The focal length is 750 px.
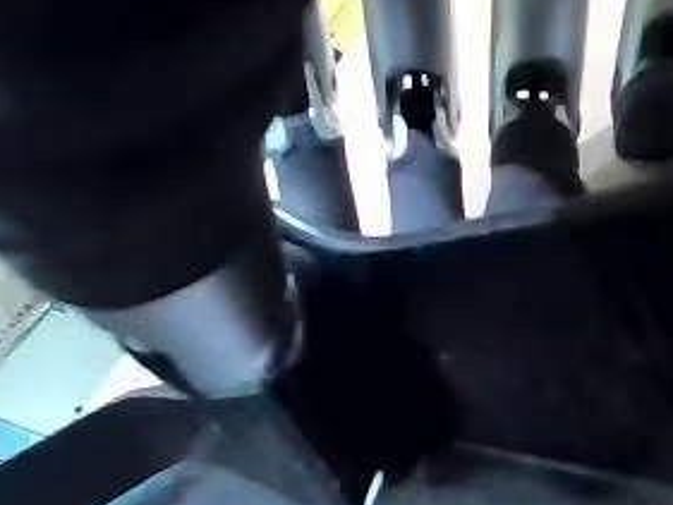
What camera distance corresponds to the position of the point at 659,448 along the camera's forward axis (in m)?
0.086

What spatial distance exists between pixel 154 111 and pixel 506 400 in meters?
0.059

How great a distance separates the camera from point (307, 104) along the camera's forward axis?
4.92 inches

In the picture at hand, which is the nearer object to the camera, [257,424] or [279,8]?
[279,8]

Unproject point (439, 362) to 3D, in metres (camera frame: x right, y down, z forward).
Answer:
(0.014, 0.015, 0.102)

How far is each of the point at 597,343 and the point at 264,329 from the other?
4.3cm

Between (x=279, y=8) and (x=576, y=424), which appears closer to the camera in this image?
(x=279, y=8)

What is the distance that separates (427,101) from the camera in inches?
5.35

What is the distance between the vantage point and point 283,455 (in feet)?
0.401

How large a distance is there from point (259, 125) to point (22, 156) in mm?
21

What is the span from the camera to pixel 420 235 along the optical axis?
9.3 centimetres

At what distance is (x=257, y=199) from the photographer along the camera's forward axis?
0.083m

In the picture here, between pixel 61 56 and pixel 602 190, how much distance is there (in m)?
0.106

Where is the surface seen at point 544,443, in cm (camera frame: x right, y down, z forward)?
(2.8, 2.6, 10.0)

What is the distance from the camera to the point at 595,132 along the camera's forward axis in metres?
0.154

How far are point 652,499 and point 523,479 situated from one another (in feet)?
0.062

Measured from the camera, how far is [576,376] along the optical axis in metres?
0.088

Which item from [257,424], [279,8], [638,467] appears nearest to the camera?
[279,8]

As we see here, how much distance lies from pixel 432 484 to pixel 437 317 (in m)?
0.031

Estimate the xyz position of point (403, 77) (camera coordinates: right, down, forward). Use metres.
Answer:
(0.012, -0.031, 0.133)

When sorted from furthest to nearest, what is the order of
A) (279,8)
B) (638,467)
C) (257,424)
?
(257,424) → (638,467) → (279,8)

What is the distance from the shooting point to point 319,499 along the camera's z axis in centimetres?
12.1
